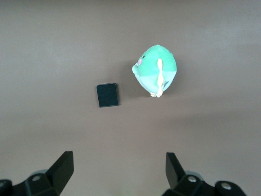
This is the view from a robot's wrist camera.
Width-wise, the phone at (108,94) comes in at 78 mm.
Along the camera's viewing axis, the phone at (108,94) is 583 mm out.
